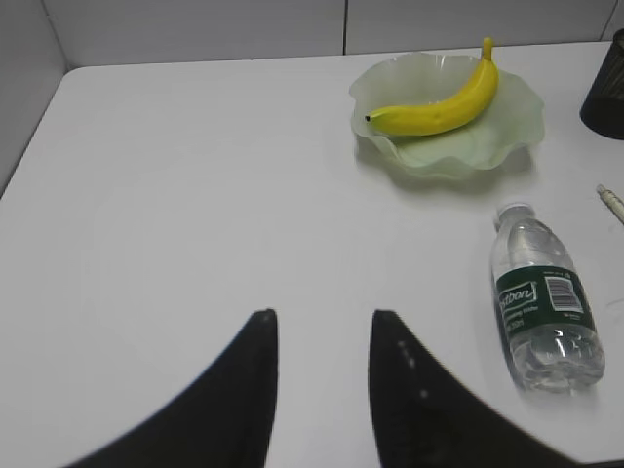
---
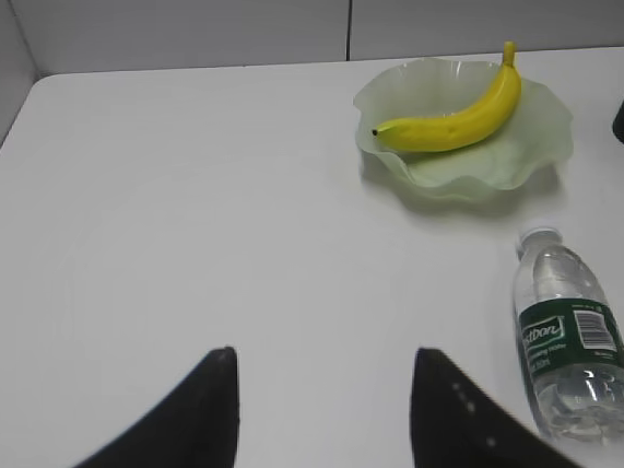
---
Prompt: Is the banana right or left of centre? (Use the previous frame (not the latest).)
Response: right

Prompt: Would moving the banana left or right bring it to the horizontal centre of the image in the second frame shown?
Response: left

